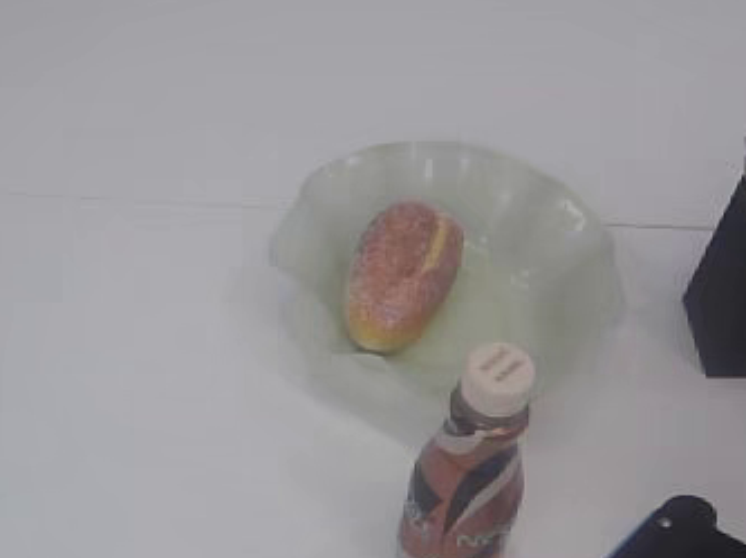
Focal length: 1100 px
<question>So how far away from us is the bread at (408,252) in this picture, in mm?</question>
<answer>662</answer>
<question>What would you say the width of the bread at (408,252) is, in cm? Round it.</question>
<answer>6</answer>
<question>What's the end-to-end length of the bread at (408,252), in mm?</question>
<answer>97</answer>
